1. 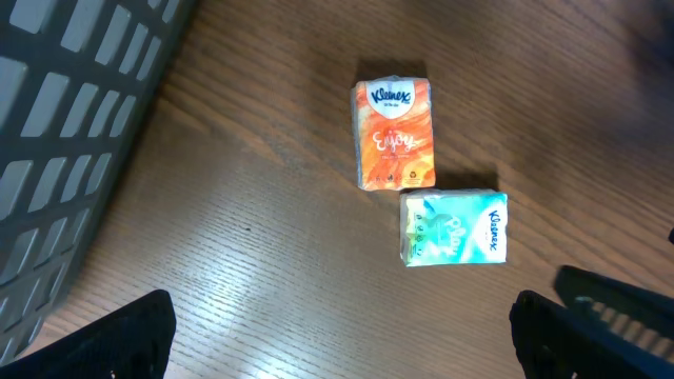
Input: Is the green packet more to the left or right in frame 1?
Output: Right
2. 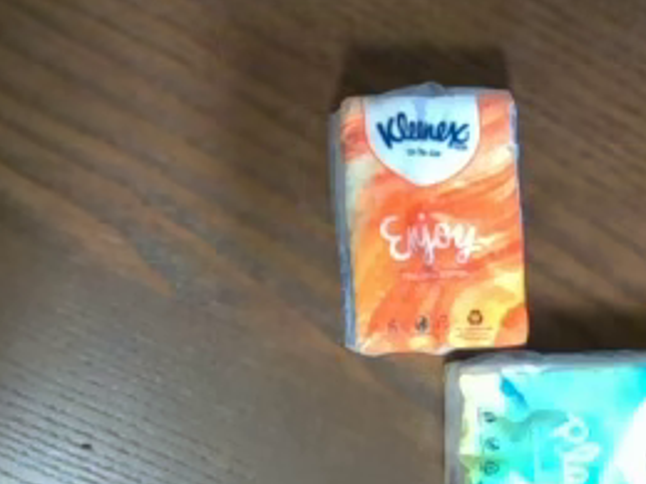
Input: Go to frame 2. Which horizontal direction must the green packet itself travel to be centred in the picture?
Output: Left
